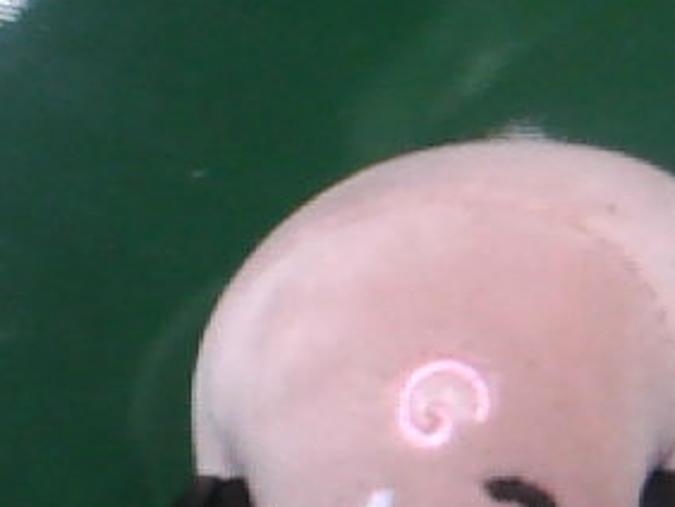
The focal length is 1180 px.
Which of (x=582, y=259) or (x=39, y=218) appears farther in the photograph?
(x=39, y=218)

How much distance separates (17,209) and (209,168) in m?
0.029

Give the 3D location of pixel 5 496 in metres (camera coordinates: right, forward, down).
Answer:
(-0.050, 0.189, 0.037)

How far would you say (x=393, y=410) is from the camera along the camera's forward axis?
0.324 feet

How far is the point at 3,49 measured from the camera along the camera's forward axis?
187mm

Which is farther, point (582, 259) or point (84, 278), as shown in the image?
point (84, 278)

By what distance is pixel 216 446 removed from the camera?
112 mm

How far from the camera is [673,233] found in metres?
0.115

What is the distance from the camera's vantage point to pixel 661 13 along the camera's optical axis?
0.687 ft

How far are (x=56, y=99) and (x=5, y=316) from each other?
1.34 inches

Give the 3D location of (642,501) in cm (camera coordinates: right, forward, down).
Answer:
(2.6, 10.0, 2.1)

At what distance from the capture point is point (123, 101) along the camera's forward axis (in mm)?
189

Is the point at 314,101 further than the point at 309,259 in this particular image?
Yes

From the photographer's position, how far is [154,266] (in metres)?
0.189

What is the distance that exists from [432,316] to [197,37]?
4.06 inches

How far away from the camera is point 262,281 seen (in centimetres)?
11.4

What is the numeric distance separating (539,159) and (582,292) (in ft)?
0.064

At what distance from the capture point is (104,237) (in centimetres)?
18.6

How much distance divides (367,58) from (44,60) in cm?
5.0

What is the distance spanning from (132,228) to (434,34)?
5.9cm

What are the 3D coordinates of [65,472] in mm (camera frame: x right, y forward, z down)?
(-42, 189, 34)
